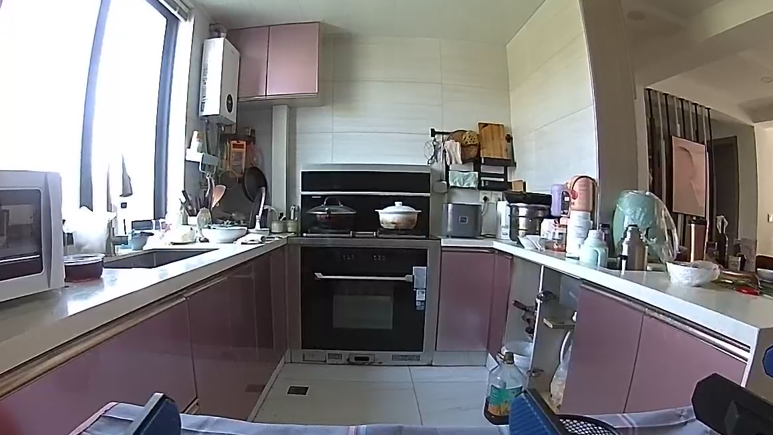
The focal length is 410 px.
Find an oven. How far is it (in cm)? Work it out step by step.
Location: (368, 295)
Endpoints: (298, 301), (437, 301)
Size in the image = 437 − 298 = 139 px
True size ≈ 85.5 cm
Distance = focal length × true size / size in the image = 410 × 85.5 / 139 = 252.2 cm
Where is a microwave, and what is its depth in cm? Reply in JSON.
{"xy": [8, 213], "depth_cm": 57.4}
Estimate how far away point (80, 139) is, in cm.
143.0
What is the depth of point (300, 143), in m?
2.948
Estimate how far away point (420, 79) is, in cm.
280.7
